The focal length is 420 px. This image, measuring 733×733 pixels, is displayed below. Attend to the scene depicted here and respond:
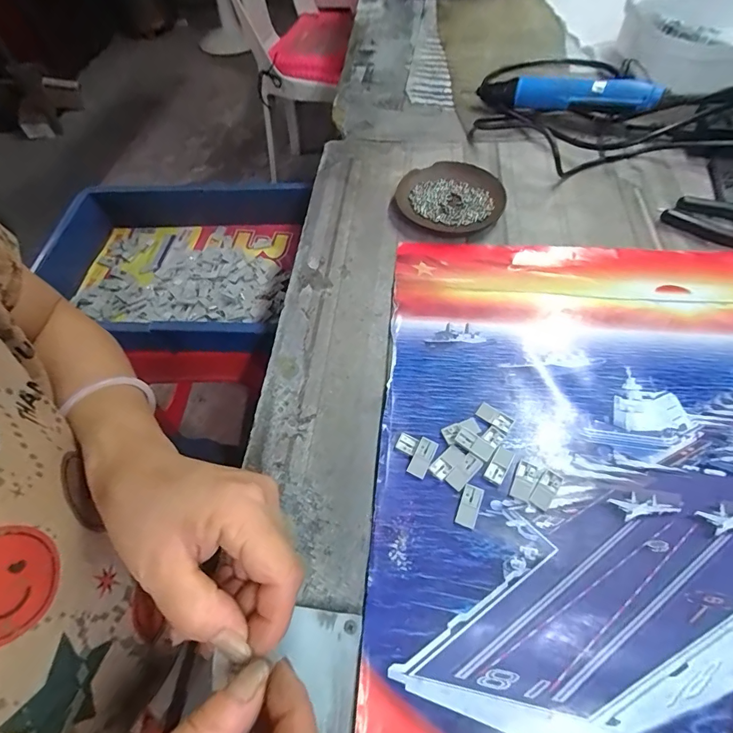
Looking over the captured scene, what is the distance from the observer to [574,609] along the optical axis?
258 mm

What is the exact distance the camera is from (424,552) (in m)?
0.278

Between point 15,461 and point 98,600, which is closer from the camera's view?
point 15,461

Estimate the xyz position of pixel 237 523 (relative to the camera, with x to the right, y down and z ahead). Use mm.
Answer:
(-58, 71, 189)

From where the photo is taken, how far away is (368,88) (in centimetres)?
63.0

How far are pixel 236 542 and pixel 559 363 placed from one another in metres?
0.290

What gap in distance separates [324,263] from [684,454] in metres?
0.347

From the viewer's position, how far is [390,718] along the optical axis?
0.232m

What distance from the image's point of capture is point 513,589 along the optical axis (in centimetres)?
26.5

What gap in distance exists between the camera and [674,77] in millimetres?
520

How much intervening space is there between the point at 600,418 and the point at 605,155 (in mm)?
343

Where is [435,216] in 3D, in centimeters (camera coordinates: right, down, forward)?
(7.4, -16.1, 44.9)

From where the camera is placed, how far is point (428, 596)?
0.867ft

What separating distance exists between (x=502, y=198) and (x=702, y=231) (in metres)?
0.202

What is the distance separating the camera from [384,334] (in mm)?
375

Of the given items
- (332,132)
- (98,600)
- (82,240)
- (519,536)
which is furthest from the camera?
(332,132)

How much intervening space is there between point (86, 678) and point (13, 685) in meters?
0.046

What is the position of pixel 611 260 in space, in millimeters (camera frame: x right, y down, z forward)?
(240, -105, 411)

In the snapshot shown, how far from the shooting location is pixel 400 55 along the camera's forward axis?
27.38 inches

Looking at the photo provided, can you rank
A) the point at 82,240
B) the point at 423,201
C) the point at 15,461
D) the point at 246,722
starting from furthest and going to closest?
the point at 82,240
the point at 423,201
the point at 15,461
the point at 246,722

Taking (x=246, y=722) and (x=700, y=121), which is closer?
(x=246, y=722)

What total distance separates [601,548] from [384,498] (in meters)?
0.146

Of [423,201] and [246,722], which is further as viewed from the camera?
[423,201]
